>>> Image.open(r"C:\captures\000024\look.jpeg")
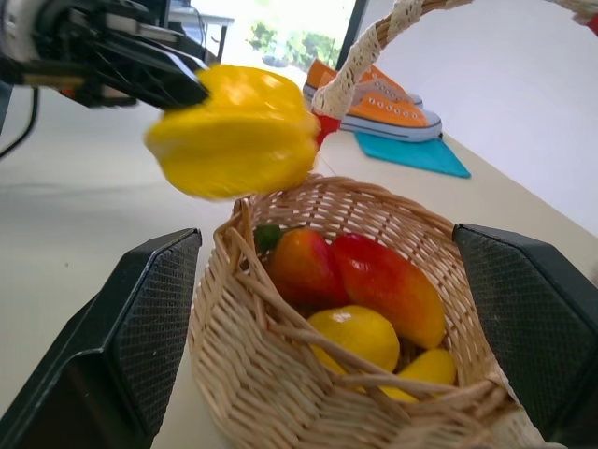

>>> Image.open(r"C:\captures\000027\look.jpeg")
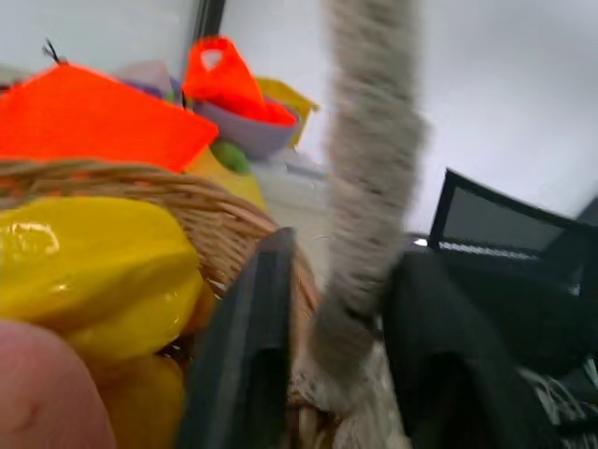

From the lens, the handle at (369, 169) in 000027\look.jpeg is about 7.1 centimetres away.
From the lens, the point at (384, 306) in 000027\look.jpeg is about 7.8 centimetres away.
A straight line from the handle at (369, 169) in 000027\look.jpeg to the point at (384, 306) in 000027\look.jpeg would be 2.9 centimetres long.
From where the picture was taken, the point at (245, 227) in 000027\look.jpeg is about 19.0 centimetres away.
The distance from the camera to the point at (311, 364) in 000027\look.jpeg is 9.7 centimetres.
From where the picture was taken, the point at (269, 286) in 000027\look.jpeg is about 6.8 centimetres away.
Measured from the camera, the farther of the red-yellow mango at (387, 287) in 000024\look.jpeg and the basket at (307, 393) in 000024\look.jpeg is the red-yellow mango.
